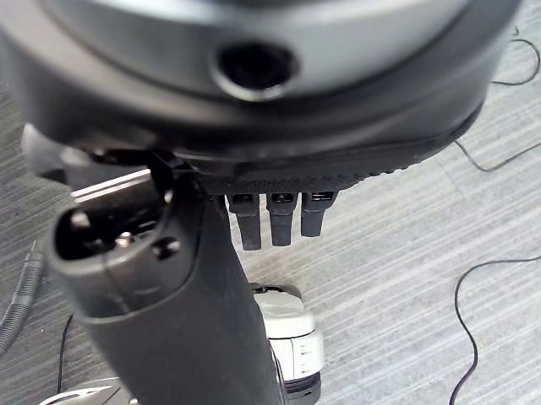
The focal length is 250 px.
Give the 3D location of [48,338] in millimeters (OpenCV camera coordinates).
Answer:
(-615, 354, 701)

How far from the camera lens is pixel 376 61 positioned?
0.157 ft

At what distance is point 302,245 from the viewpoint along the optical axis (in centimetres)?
67.1

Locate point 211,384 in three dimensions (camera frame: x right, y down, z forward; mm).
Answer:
(-17, 51, 75)

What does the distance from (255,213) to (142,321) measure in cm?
8.2

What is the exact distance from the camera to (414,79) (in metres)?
0.051

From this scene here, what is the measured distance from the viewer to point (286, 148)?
0.062 meters

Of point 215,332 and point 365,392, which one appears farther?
point 365,392

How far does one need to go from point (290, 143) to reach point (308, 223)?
11.7 cm

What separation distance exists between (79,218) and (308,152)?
0.189 ft

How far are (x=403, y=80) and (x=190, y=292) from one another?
67 millimetres

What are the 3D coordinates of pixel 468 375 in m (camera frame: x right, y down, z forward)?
(0.461, 0.383, 0.589)

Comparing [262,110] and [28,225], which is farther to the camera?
[28,225]

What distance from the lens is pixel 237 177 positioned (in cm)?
7.9

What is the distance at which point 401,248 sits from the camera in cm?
63.9

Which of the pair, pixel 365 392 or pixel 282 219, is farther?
pixel 365 392

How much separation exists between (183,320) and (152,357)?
1.2 centimetres

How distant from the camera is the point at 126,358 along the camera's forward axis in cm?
6.3

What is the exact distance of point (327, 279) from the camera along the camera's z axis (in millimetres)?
652

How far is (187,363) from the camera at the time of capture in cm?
6.9

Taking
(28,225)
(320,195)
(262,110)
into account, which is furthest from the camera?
(28,225)

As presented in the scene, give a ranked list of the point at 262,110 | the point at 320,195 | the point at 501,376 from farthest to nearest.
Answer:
the point at 501,376 > the point at 320,195 > the point at 262,110
